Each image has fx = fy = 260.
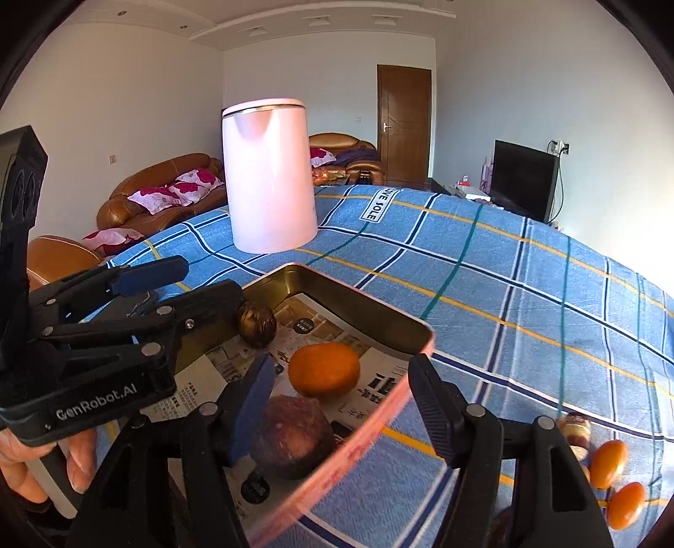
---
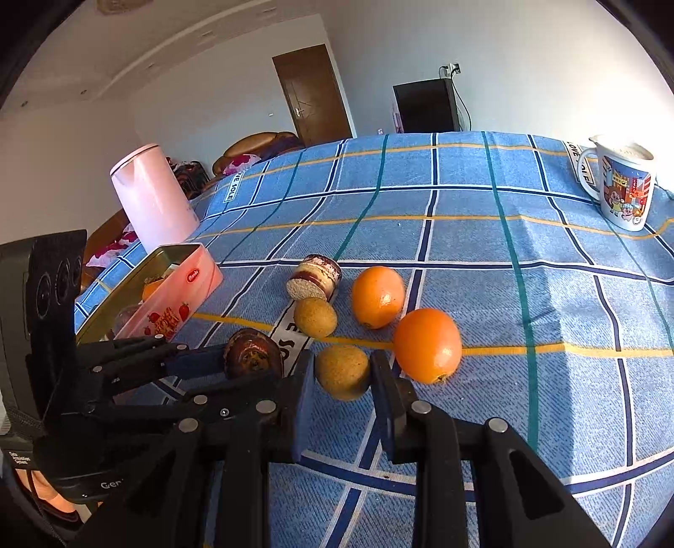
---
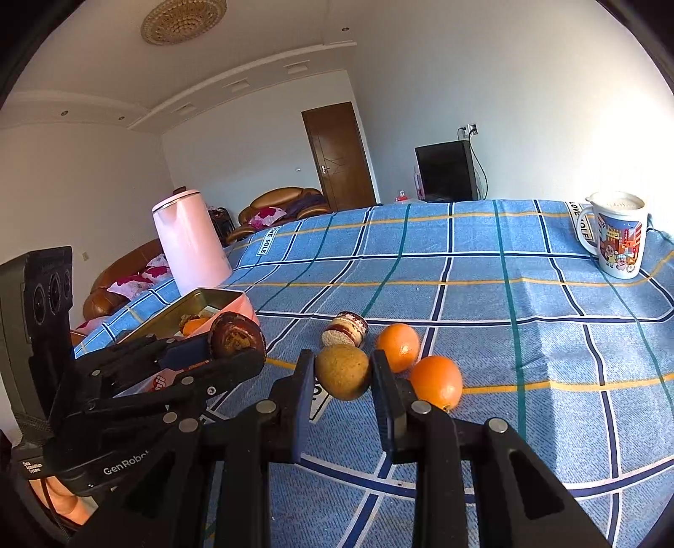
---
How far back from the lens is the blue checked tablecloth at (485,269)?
28.9 cm

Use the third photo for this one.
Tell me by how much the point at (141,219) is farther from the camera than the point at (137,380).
274.1 cm

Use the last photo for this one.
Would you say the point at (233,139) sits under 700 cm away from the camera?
Yes

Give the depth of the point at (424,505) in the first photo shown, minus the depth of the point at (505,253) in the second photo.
-7.4 cm

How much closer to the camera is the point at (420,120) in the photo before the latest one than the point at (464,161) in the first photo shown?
106.1 cm

